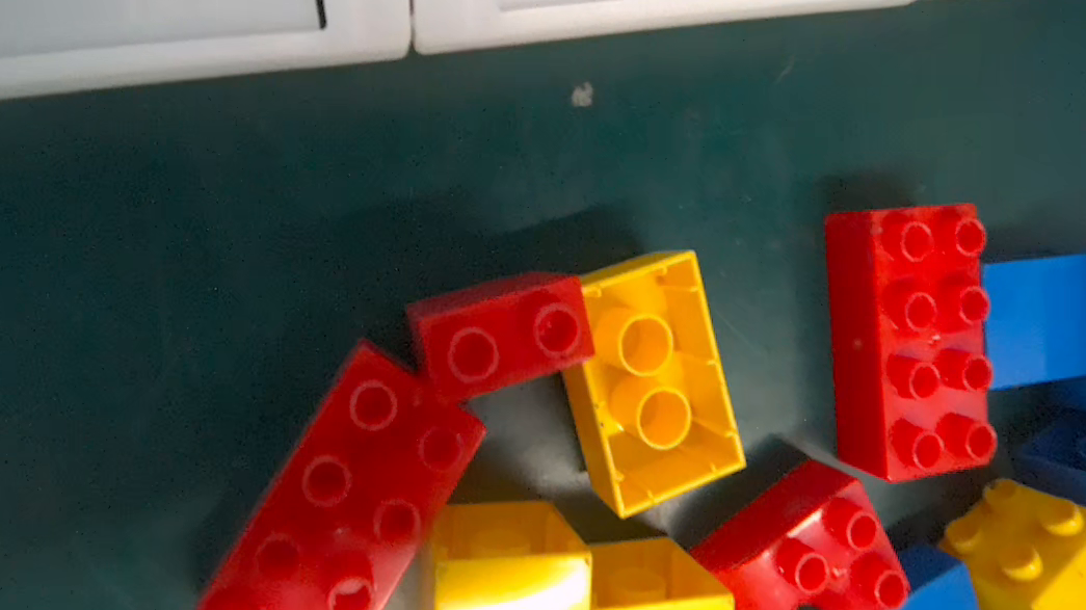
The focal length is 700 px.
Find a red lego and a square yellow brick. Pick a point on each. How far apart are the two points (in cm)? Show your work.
Red lego: at (337, 531), depth ≈ 14.1 cm
Square yellow brick: at (663, 609), depth ≈ 14.7 cm
Gap in the image plane ≈ 6.9 cm
Depth gap = 14.7 − 14.1 = 0.6 cm
Distance = √(gap in the image plane² + depth gap²) = √(6.9² + 0.6²) = 6.9 cm
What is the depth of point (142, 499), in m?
0.15
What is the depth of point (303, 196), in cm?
15.7
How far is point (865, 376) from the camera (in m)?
0.18
